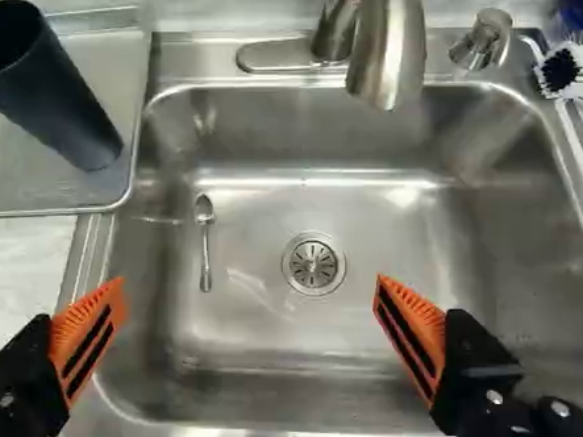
- Does the drain have a width smaller than 5.2 cm? True or false?
= False.
- Is the drain on the right-hand or left-hand side of the dark cup in this picture?
= right
- Which direction, right or left, gets the faucet over to the dark cup?
= left
- In comparison to the faucet, how is the drain placed relative to the camera: farther or closer?
= farther
- So to get the drain to the dark cup, are we moving it closer to the camera or farther from the camera?
= closer
